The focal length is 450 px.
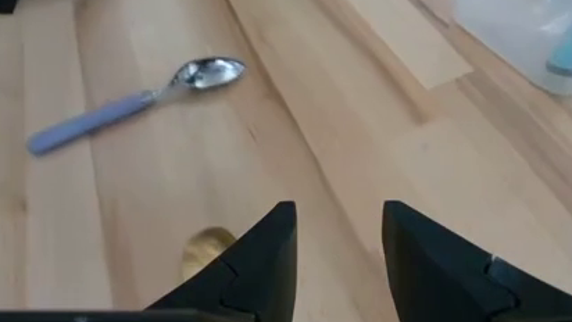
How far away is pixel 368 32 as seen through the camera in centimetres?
35.5

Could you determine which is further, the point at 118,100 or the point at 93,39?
the point at 93,39

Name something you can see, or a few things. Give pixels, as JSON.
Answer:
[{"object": "gold bowl", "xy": [204, 251]}]

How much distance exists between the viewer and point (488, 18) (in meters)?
0.311

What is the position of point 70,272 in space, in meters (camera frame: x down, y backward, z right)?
(0.064, -0.265, -0.123)

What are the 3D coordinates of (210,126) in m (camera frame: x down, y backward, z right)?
(-0.024, -0.317, -0.052)

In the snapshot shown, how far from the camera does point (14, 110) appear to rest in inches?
13.98

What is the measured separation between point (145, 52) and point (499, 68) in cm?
27.9

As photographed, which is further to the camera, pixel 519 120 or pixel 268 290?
pixel 519 120

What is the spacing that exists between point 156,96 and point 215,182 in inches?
3.75

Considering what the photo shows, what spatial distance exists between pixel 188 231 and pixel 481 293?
8.87 inches

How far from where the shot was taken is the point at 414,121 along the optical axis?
0.974 ft

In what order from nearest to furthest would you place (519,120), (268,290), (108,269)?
(268,290), (108,269), (519,120)

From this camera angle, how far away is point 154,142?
0.316 meters

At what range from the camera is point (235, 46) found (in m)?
0.365

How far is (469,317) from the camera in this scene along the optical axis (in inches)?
2.55

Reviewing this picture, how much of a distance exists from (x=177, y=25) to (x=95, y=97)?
9.6 cm

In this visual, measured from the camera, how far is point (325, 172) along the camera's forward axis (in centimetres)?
28.2
